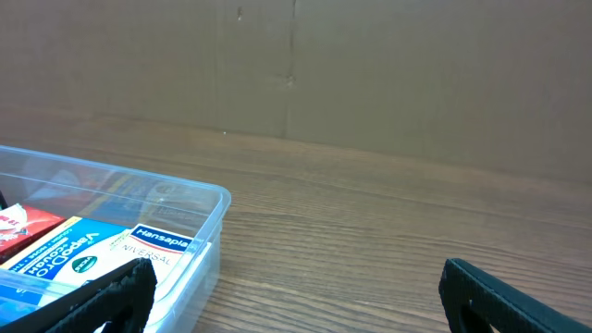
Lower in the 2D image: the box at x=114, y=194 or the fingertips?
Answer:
the fingertips
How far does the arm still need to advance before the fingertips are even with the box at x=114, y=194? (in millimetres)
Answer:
196 millimetres
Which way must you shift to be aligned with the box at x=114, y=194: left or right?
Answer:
left
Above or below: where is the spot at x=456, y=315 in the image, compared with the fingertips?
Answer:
below
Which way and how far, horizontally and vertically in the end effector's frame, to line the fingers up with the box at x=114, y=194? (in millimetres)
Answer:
187 millimetres to the left, 85 millimetres down
